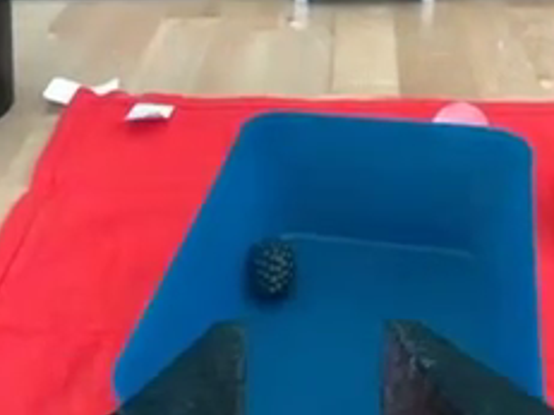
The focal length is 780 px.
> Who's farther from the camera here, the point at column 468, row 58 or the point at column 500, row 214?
point at column 468, row 58
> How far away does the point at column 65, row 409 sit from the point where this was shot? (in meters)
0.302
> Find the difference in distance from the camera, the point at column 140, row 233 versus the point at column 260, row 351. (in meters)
0.069
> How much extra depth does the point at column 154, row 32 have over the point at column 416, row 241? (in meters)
0.242
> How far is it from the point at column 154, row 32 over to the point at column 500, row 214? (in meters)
0.367
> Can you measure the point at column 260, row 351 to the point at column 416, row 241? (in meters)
0.102
